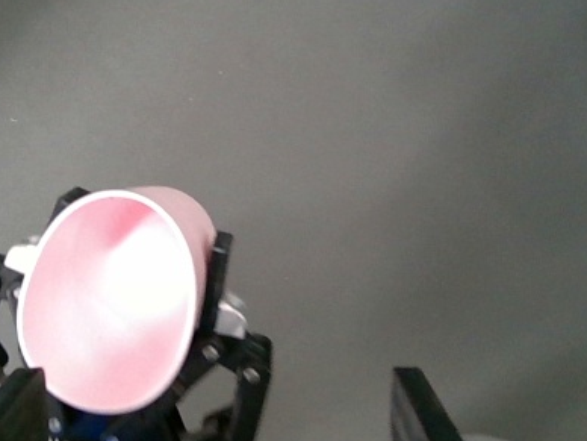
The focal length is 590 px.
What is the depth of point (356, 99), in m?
0.58
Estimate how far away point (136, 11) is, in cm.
58.7
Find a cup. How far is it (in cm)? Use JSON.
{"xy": [109, 302], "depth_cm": 26.2}
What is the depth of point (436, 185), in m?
0.59
